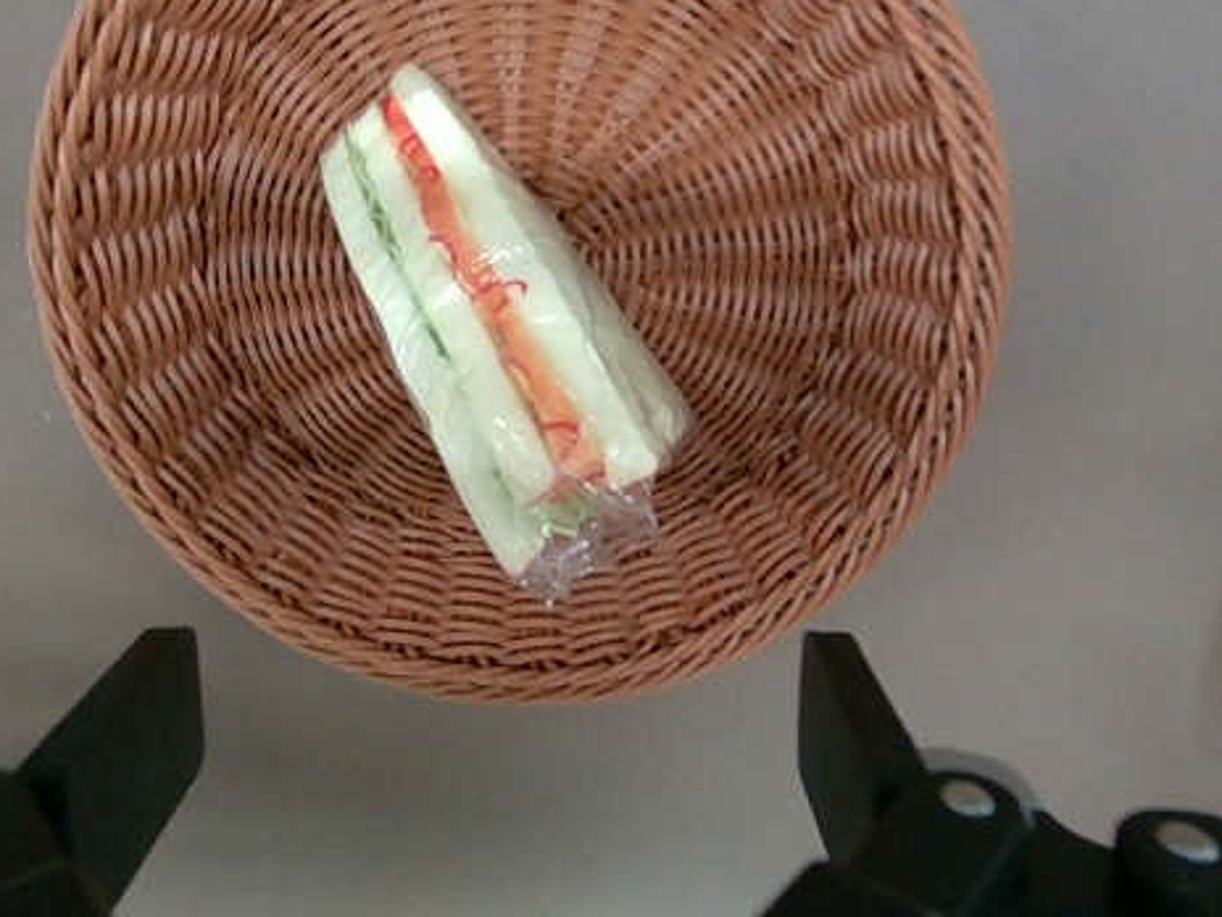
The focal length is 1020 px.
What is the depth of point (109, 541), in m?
0.391
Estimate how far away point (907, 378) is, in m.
0.324
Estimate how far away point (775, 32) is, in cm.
32.5
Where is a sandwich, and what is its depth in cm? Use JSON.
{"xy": [493, 322], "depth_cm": 26.6}
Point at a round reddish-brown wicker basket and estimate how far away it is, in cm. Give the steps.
Pixel: (841, 69)
Edge pixels: (33, 271), (1003, 183)
Size in pixels = √((1003 - 33)² + (271 - 183)²) = 974 px
Actual size ≈ 28.7 cm
Depth = focal length × actual size / size in pixels = 1020 × 28.7 / 974 = 30.1 cm
